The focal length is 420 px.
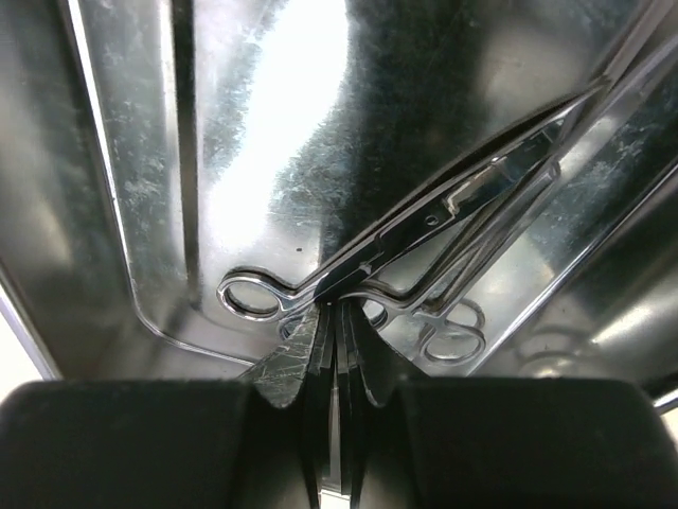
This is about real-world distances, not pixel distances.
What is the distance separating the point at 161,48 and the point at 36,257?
0.07 m

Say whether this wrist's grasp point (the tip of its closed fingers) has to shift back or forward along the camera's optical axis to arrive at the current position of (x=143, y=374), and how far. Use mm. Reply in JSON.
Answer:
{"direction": "forward", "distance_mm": 29}

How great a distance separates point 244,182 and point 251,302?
0.06 metres

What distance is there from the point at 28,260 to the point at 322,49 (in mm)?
101

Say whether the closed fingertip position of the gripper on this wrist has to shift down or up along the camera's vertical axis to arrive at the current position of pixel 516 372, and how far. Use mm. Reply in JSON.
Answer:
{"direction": "down", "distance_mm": 26}

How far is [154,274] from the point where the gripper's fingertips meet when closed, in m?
0.07

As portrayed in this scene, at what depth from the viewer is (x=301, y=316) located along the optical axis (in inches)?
5.93

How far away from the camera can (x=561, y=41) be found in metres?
0.08

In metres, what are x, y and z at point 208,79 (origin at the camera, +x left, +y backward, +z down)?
(0.031, -0.100, -0.042)

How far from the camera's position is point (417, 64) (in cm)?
9.0

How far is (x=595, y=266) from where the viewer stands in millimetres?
119

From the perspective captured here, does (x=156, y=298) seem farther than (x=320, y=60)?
Yes

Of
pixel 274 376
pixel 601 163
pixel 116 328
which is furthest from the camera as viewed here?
pixel 116 328

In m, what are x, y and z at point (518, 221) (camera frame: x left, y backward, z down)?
(-0.049, -0.113, -0.009)

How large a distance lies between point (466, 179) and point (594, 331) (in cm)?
6.7

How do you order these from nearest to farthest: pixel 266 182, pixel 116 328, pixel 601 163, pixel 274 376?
1. pixel 274 376
2. pixel 601 163
3. pixel 266 182
4. pixel 116 328

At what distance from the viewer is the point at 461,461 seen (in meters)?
0.03

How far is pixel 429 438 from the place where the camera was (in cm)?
3.0

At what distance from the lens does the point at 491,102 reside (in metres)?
0.09

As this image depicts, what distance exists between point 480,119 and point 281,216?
0.06 metres

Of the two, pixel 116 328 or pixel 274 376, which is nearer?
pixel 274 376

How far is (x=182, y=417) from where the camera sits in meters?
0.03

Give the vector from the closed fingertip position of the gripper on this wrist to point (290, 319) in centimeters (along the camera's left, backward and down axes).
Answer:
(1.4, -0.7, 0.6)

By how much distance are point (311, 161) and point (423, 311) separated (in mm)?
64

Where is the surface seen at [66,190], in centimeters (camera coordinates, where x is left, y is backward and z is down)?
(8.1, -12.4, -1.9)

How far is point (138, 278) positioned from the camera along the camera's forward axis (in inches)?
6.39

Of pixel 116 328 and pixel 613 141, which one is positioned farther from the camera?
pixel 116 328
